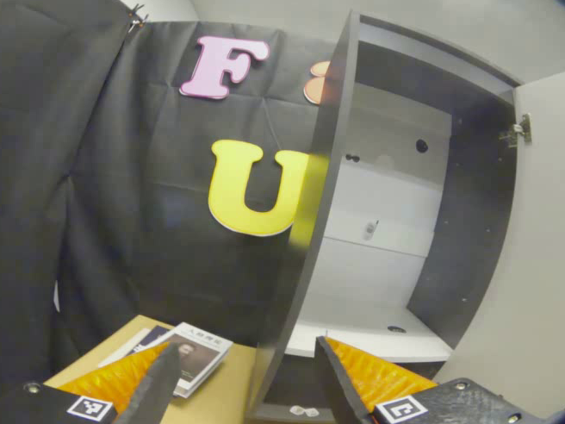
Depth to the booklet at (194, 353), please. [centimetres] 59.5 cm
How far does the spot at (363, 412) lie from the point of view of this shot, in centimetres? 7.2 cm
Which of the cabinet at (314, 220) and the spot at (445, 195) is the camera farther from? The spot at (445, 195)
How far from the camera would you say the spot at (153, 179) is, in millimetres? 836 mm
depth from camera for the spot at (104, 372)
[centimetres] 8.4 cm
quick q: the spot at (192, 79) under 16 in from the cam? No
